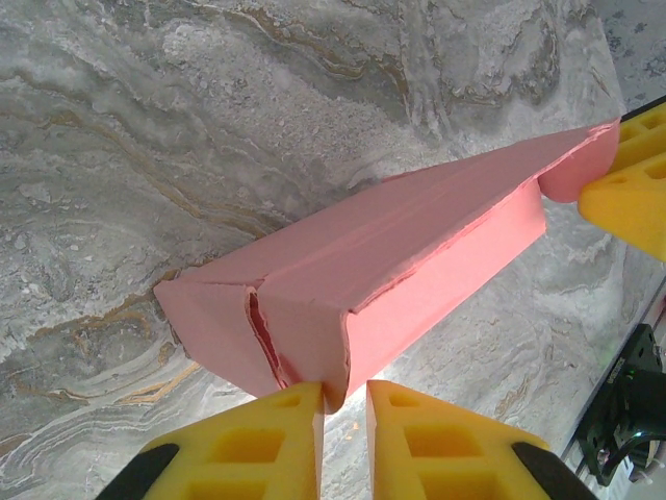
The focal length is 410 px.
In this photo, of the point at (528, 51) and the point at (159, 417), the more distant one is the point at (528, 51).
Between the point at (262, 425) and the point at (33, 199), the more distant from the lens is the point at (33, 199).
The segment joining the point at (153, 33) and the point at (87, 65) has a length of 3.6 cm.
